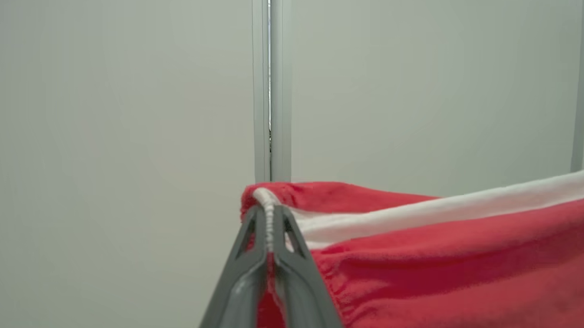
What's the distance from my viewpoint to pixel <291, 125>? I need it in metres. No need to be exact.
0.56

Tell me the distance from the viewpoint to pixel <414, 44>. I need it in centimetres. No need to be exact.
69

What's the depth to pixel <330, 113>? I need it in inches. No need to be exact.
24

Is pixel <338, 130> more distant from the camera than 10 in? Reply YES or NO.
YES.

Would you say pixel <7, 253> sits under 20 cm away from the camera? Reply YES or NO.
NO.

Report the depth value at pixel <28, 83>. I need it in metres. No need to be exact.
0.38

